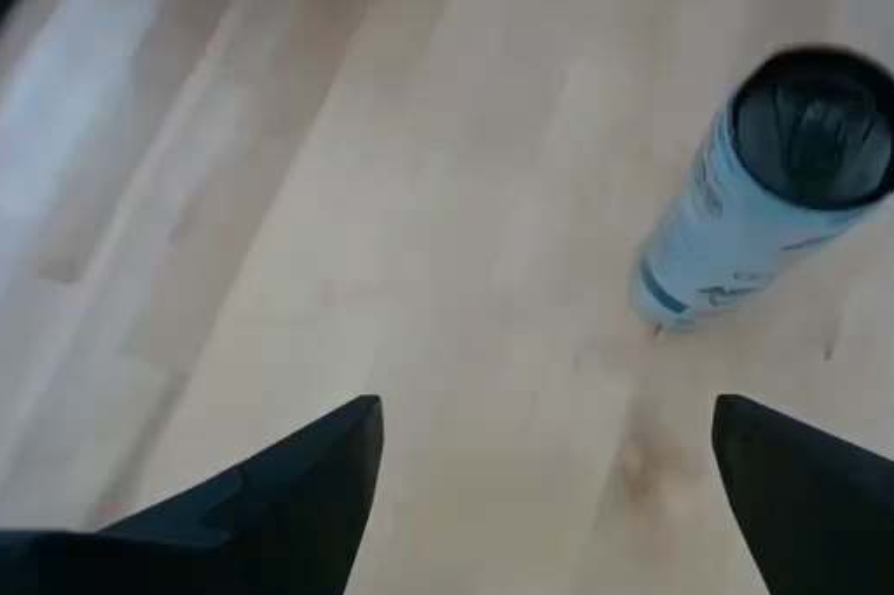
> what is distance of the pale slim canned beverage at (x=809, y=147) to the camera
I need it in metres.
0.170
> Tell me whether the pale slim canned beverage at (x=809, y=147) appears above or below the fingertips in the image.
above
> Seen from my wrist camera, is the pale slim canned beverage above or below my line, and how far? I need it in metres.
up by 0.047
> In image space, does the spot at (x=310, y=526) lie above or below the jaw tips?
below
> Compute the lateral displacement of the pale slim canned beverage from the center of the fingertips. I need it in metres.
right by 0.086
